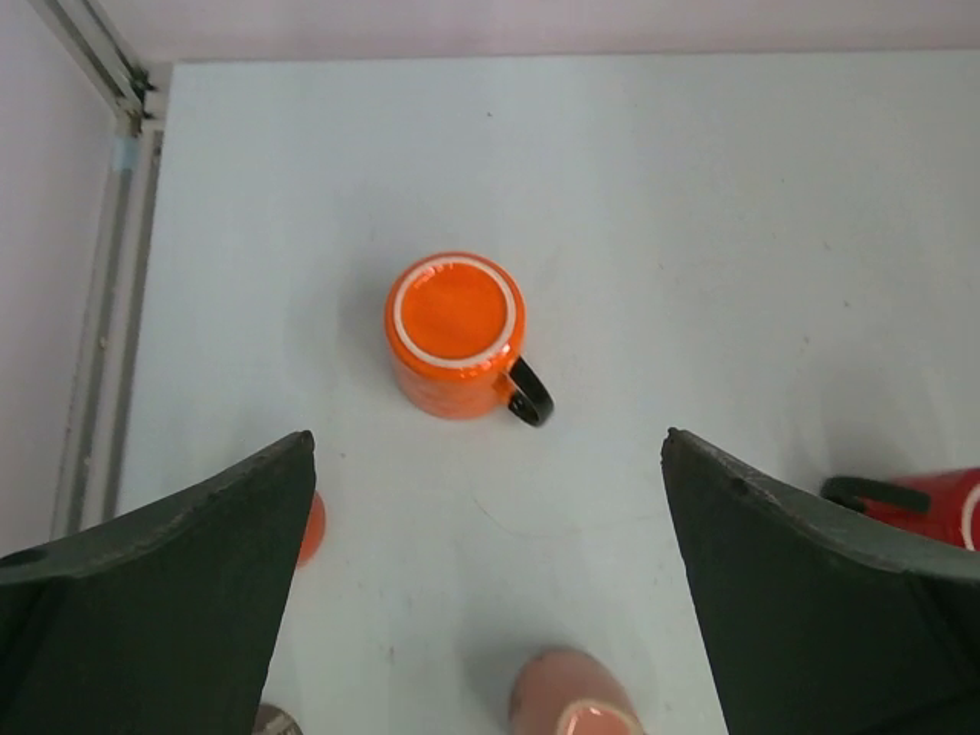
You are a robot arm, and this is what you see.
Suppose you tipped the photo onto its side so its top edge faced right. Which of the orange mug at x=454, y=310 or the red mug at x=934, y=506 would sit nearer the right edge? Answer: the orange mug
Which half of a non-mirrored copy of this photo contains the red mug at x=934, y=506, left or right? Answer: right
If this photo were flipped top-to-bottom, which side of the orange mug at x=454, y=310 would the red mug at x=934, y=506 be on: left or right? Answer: right
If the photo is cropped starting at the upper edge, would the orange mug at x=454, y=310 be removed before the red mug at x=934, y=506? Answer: yes
